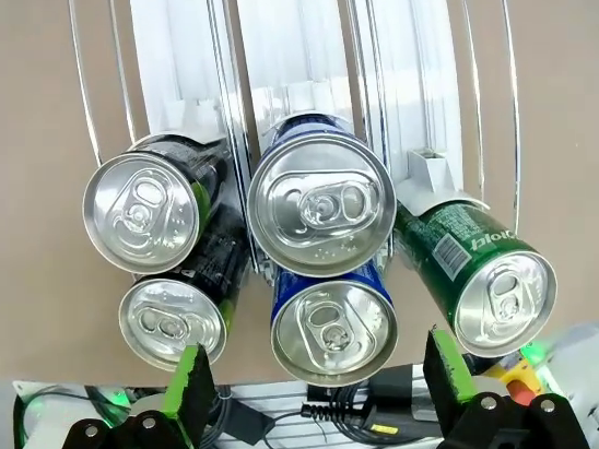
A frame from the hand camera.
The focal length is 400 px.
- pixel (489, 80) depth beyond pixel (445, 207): 0.05 metres.
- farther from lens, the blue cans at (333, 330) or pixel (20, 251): Pixel (20, 251).
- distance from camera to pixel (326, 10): 0.23 metres.
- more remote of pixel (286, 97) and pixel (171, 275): Pixel (286, 97).
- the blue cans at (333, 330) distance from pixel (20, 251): 0.30 metres.
